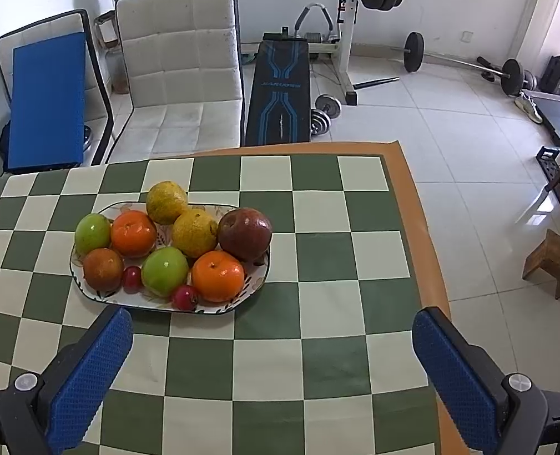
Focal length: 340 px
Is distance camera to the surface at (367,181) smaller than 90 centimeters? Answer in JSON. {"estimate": true}
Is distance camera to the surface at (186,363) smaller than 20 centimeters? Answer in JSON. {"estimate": false}
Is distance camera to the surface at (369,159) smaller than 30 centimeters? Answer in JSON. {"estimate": false}
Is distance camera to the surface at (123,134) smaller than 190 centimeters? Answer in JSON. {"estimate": true}
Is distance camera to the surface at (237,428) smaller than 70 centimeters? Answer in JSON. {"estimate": true}
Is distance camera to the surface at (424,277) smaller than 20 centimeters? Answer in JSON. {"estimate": false}
